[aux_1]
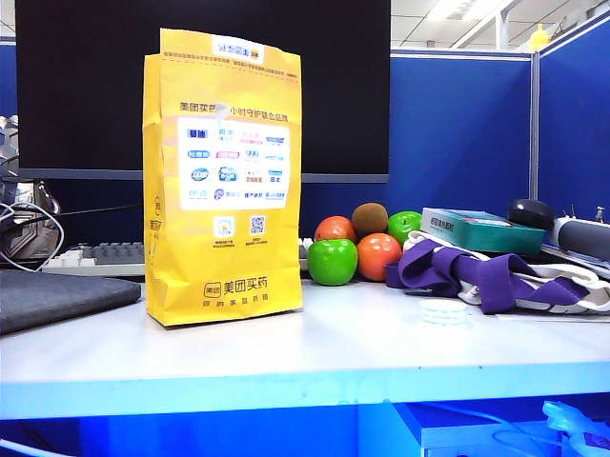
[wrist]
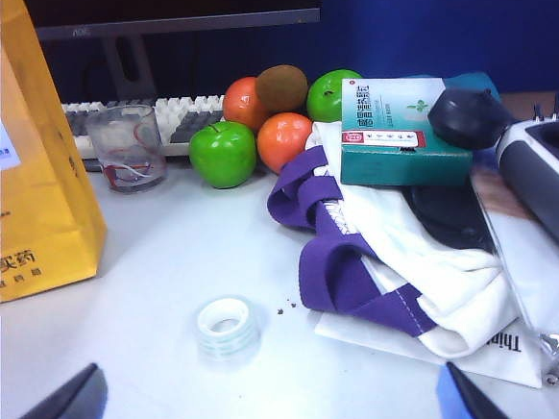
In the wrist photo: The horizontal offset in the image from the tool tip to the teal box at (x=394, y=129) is 75 mm to the right.
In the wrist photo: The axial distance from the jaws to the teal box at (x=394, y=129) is 301 mm.
